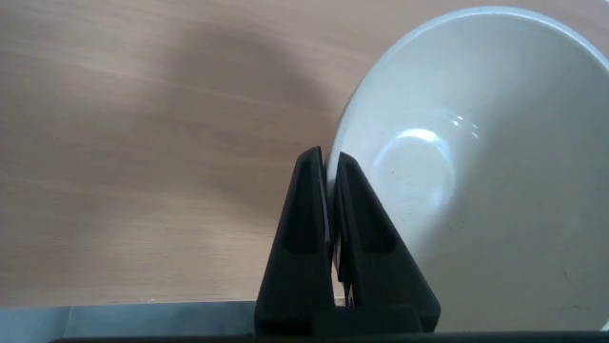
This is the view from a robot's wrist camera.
Point x=536, y=80 vs point x=462, y=228: is the first one nearer the camera?
yep
distance from camera to point x=553, y=190?
16.0 cm
Which object lies further away from the lens, point x=571, y=154 or point x=480, y=161?
point x=480, y=161
Compute the norm of the vector from point x=560, y=211 to point x=553, y=190.
1.2 cm
Point x=560, y=211 is how far from the camera?
15.6 cm
Depth reading at point x=563, y=144?
15.5 cm
